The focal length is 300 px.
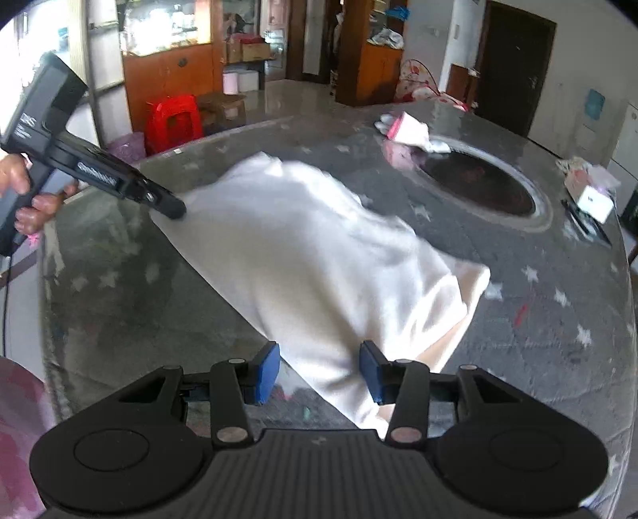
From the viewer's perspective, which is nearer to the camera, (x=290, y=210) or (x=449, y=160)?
(x=290, y=210)

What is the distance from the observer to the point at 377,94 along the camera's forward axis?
313.7 cm

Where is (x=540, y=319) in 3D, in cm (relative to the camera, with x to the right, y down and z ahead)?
(20.9, 4.1, 22.0)

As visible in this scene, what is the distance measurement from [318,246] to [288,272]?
0.031m

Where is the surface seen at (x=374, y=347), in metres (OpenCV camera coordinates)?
(0.024, 0.031, 0.125)

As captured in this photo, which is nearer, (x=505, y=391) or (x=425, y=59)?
(x=505, y=391)

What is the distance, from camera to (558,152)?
2.815 meters

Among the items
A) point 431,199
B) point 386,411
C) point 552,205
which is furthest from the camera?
point 552,205

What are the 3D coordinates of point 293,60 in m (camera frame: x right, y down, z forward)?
(-0.389, -3.413, 3.776)

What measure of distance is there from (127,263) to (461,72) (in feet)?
13.818

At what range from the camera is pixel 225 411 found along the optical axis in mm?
63

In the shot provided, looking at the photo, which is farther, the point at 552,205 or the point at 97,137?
the point at 97,137

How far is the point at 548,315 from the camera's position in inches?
8.83

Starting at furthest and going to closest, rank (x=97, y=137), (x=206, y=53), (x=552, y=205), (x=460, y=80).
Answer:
(x=460, y=80)
(x=206, y=53)
(x=97, y=137)
(x=552, y=205)

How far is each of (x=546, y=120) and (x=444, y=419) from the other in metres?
4.573

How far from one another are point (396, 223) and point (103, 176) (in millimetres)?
247

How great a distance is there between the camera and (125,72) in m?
1.226

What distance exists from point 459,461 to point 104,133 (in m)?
2.030

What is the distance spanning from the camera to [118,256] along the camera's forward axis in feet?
0.779

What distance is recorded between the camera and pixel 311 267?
20.9 centimetres

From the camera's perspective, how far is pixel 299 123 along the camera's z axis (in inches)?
20.09

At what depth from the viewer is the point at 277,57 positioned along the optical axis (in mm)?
3662

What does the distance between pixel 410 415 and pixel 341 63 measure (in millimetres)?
3728
